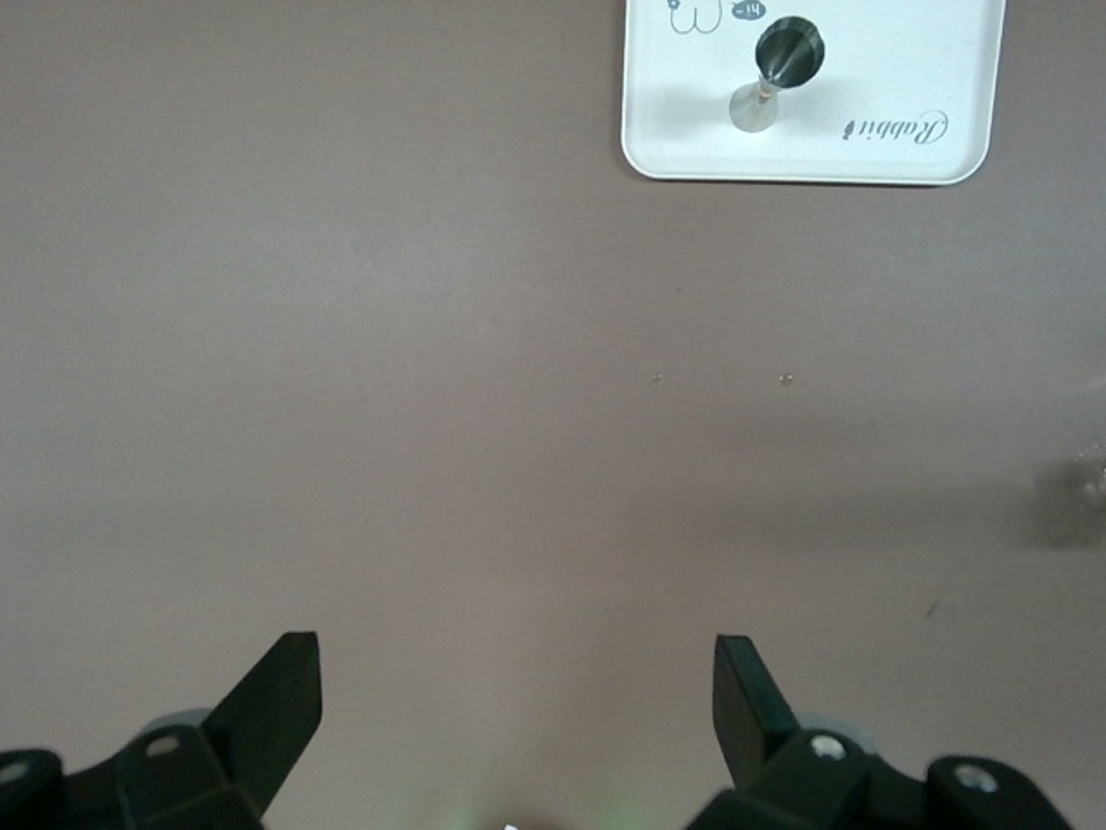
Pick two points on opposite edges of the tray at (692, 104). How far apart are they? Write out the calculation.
Real size ≈ 31.3 cm
Edge pixels: (622, 93), (994, 93)
Size in pixels = 994 - 622 = 372 px
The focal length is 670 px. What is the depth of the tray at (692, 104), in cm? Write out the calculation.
Distance from the camera = focal length · real size / size in pixels = 670 · 31.3 / 372 = 56.4 cm
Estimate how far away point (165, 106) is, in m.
0.59
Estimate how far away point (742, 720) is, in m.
0.13
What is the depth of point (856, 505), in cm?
61.7
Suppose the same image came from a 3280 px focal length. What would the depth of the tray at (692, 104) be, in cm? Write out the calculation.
Distance from the camera = focal length · real size / size in pixels = 3280 · 31.3 / 372 = 276.0 cm
